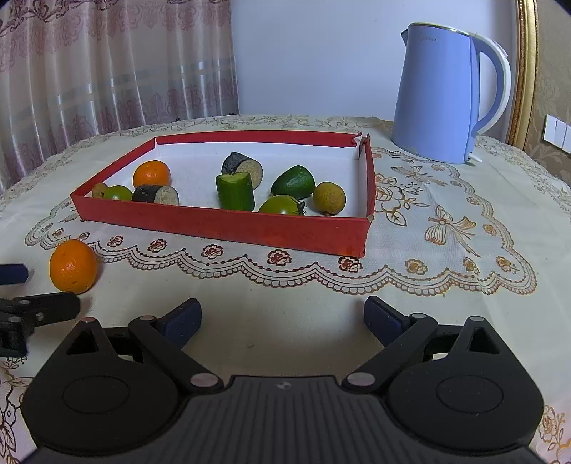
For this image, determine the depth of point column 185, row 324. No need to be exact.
109 mm

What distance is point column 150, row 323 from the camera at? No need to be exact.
86 mm

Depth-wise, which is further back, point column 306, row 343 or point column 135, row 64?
point column 135, row 64

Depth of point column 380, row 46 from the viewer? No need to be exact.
749 mm

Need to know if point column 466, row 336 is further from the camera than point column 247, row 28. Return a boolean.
false

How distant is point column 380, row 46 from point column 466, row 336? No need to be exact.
1043 mm

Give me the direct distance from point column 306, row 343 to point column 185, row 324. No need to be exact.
66 mm

